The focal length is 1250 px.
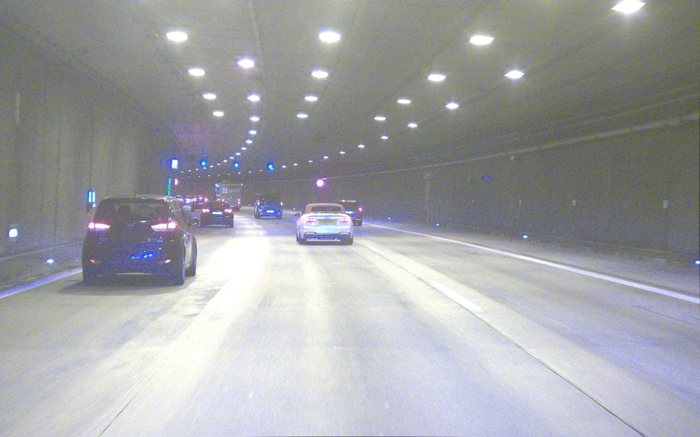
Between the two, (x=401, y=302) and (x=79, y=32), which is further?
(x=79, y=32)

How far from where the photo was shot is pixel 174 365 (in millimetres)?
11388

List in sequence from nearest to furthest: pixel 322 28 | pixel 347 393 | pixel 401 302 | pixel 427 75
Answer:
pixel 347 393, pixel 401 302, pixel 322 28, pixel 427 75

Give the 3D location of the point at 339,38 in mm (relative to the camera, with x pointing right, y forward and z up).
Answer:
(-160, 26103, 3660)

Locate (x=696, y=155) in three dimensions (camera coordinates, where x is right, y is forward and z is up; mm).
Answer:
(8953, 32040, 1502)

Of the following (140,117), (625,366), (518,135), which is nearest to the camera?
(625,366)

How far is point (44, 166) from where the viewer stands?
95.9 feet

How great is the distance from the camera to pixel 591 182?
42.9 m

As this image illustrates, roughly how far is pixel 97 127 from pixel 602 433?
30301 mm

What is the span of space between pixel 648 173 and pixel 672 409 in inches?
1097

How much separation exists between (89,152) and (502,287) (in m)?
17.2

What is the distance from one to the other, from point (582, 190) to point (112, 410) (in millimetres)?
36711

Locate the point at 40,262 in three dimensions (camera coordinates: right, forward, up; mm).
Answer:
(-6521, 26493, -1030)

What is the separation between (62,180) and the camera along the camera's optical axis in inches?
1237

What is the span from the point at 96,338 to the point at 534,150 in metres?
38.9

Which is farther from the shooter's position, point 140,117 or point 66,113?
point 140,117

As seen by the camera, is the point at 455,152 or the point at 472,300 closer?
the point at 472,300

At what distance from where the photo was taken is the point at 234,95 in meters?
45.2

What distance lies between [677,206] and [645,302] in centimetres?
1502

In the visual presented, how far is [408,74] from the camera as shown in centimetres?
3486

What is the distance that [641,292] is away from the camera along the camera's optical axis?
2075 centimetres

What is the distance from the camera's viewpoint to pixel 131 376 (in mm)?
10749

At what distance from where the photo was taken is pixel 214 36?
2831 centimetres
